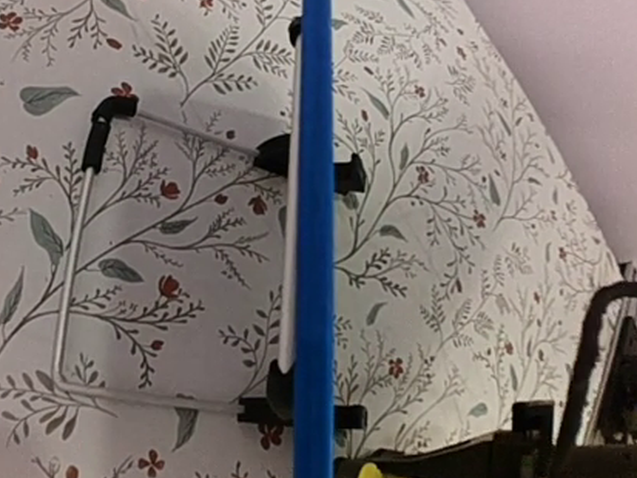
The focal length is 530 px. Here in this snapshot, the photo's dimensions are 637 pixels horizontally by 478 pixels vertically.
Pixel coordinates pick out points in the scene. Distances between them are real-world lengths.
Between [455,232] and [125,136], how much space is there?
270mm

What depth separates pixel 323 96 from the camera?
8.6cm

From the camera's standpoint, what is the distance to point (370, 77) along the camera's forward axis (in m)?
0.416

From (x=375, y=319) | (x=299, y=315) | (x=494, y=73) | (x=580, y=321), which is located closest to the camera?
(x=299, y=315)

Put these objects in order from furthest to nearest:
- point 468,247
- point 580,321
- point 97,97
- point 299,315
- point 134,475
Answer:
point 580,321, point 468,247, point 97,97, point 134,475, point 299,315

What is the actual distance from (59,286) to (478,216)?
1.149 ft

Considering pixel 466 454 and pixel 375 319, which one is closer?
pixel 466 454

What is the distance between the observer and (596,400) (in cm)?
49.9

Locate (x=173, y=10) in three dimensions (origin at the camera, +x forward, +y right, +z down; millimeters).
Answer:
(310, -93, -148)

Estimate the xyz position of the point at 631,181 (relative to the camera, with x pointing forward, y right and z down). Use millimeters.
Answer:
(640, 435, -80)

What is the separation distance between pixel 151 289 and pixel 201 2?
0.201 metres

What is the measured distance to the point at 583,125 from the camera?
639 millimetres

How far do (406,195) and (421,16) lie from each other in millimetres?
235

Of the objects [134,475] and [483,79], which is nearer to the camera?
[134,475]

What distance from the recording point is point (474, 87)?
528 millimetres

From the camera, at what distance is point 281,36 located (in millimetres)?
366

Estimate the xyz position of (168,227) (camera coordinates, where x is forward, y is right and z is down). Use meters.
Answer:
(0.266, -0.078, -0.006)

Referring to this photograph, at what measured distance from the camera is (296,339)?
0.246 ft

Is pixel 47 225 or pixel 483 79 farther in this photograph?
pixel 483 79

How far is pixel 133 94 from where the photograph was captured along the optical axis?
0.274m

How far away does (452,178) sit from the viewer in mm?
444

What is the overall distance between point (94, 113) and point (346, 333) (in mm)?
192

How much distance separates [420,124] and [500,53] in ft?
0.994
